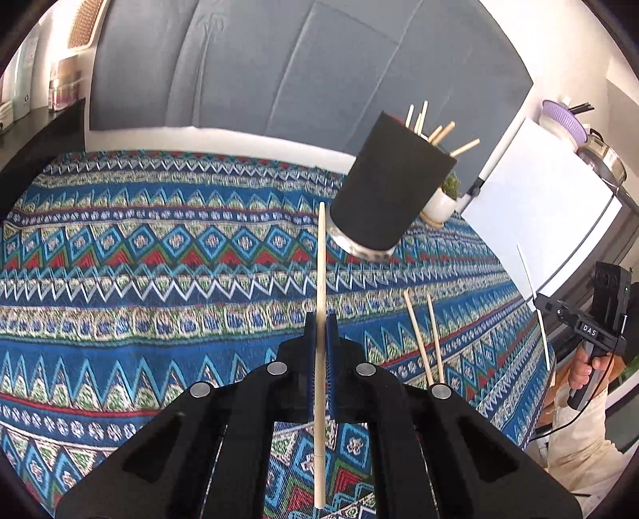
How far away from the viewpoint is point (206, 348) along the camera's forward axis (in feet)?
0.515

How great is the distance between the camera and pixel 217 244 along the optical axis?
0.746ft

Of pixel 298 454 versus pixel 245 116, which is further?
pixel 245 116

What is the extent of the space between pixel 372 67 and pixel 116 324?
0.581 meters

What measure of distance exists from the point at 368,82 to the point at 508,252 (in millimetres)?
782

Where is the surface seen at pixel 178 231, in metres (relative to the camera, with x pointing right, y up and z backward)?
(-0.140, 0.029, -0.217)

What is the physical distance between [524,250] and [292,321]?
92.3 cm

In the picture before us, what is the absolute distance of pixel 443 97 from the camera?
477 millimetres

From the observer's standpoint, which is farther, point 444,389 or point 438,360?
point 438,360

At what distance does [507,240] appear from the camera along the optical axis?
740mm

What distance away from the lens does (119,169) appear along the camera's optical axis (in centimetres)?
23.6

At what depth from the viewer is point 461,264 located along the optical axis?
0.431 meters

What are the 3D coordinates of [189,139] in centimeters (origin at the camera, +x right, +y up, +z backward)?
(-25.3, 23.8, -39.1)

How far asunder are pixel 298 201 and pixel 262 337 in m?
0.208

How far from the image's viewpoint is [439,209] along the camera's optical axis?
1.552 feet

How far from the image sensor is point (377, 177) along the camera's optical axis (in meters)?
0.253

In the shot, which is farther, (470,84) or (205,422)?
(470,84)

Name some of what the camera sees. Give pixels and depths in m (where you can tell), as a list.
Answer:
- black cup (389, 187): 0.251 m
- white cabinet (539, 207)
- wooden chopstick (320, 259): 0.158 m
- patterned cloth (140, 278): 0.166 m
